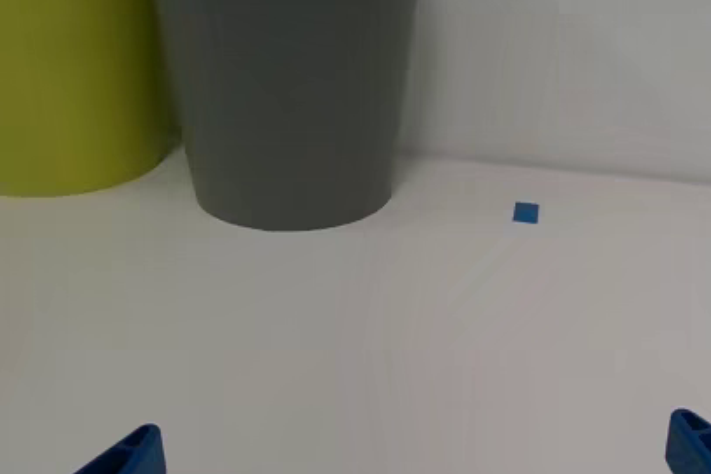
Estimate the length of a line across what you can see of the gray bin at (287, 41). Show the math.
Physical size ≈ 16.4 cm
Edge pixels: (165, 46), (405, 61)
Size in the image = sqrt((405 - 165)^2 + (61 - 46)^2) = 240 px
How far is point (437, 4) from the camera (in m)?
0.58
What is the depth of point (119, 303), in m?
0.40
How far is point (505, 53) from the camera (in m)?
0.59
